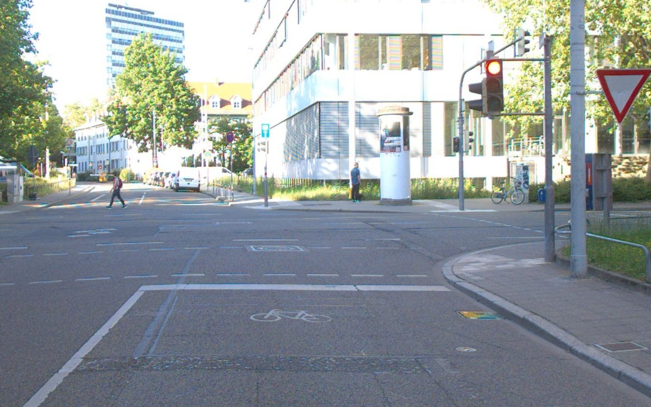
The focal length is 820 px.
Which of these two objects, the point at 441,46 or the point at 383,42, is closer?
the point at 441,46

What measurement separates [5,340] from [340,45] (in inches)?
1788

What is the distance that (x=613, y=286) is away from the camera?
10.5 metres

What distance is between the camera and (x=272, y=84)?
242 ft

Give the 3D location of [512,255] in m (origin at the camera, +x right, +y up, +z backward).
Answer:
(3.38, -0.90, -15.04)

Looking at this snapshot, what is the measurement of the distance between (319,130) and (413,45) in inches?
401

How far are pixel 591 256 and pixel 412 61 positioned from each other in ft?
136

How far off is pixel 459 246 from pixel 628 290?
7174 millimetres

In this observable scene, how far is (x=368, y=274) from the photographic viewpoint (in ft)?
42.2

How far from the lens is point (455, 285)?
11.9 metres

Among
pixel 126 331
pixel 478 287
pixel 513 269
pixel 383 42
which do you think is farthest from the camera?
pixel 383 42

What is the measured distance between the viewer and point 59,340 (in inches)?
307

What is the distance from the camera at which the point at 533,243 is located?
17.8 meters

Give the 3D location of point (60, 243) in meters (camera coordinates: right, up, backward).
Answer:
(-6.10, -0.87, -18.71)

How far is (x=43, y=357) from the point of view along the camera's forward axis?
7100 millimetres

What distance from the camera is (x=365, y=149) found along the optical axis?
47.5 meters

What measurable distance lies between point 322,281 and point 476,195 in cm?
2984

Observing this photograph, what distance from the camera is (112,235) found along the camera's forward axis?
2042 cm

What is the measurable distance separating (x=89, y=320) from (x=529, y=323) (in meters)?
4.77

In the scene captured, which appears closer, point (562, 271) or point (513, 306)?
point (513, 306)

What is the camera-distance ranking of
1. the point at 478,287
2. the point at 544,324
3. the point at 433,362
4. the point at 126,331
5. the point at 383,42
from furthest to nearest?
the point at 383,42 > the point at 478,287 > the point at 544,324 > the point at 126,331 > the point at 433,362

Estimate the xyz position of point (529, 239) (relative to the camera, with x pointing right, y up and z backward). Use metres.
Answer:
(4.58, -0.76, -18.69)

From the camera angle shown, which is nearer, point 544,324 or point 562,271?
point 544,324
